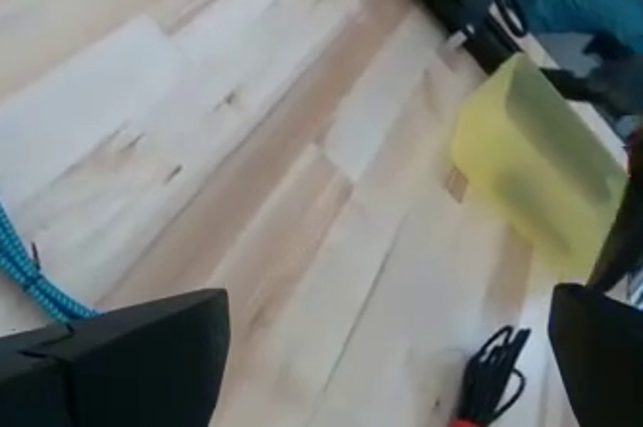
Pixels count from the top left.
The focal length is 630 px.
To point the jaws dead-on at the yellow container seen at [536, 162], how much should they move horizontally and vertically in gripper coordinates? Right 0.159 m, down 0.086 m.
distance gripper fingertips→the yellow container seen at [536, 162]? 0.438 m.
